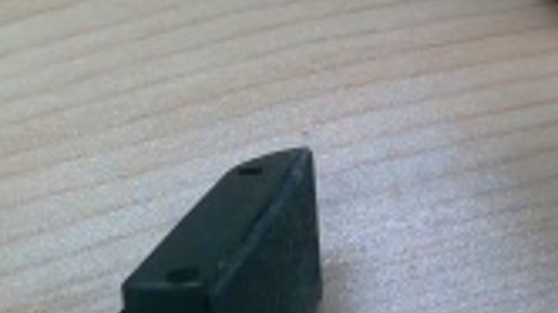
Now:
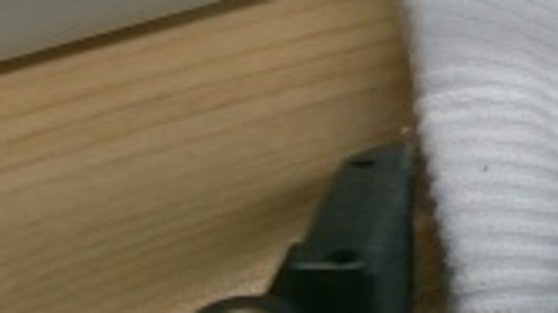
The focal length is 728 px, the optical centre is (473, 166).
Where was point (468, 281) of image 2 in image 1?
out of view
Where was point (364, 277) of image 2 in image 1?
on the gripper
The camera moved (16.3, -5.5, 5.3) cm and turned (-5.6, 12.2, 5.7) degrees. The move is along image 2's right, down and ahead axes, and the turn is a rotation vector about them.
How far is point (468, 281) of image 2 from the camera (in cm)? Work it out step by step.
In image 1: out of view, so can't triangulate
Depth ≈ 8.8 cm
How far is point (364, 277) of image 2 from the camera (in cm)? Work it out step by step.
In image 1: it moves with the camera, so can't triangulate
Depth ≈ 6.8 cm
